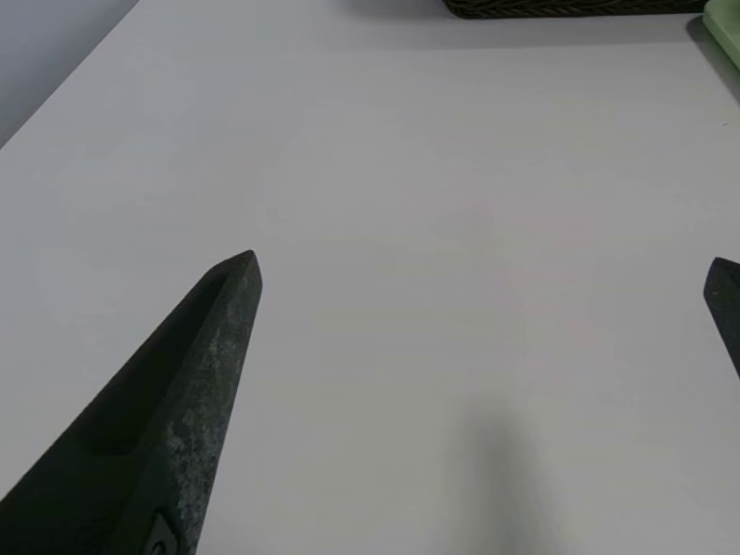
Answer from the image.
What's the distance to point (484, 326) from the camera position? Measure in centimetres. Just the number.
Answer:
22.6
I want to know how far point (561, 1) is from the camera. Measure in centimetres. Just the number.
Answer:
41.6
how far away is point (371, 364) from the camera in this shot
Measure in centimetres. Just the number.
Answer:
21.9
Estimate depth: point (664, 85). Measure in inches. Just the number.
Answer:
13.6
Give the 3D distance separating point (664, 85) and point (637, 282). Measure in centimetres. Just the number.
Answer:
17.6
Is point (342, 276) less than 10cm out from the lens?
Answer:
no
